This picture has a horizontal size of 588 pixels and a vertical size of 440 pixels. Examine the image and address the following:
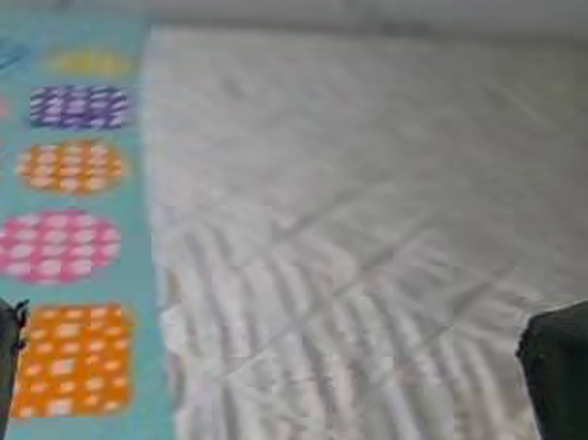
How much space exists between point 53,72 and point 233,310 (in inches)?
22.90

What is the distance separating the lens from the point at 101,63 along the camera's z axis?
1.141m

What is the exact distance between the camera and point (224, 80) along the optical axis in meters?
1.152

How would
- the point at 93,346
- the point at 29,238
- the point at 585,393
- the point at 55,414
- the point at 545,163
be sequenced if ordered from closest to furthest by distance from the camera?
the point at 585,393 < the point at 55,414 < the point at 93,346 < the point at 29,238 < the point at 545,163

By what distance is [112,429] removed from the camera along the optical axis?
1.734ft

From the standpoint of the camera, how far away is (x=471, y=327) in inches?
27.27

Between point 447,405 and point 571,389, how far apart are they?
526 mm

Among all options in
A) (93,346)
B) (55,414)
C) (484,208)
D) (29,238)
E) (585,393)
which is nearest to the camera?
(585,393)

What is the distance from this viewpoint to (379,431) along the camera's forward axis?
56.4 centimetres

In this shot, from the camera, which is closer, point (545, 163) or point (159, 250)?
point (159, 250)

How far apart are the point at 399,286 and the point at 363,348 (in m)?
0.108

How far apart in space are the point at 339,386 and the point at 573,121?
71.6 cm

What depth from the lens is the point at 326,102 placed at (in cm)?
112.2

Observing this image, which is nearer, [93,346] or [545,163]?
[93,346]

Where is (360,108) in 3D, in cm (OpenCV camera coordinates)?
(8.9, -15.3, 111.4)

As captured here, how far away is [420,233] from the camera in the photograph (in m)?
0.828

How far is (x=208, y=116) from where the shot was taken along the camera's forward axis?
1.035m

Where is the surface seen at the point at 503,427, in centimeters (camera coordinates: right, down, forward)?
(15.6, 15.6, 58.5)

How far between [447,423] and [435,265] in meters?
0.222

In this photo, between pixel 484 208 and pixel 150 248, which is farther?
pixel 484 208

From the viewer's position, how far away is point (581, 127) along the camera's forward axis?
3.771 ft

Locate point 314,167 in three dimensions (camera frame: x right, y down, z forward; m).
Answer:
(0.023, -0.061, 0.935)

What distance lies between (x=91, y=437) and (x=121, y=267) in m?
0.217
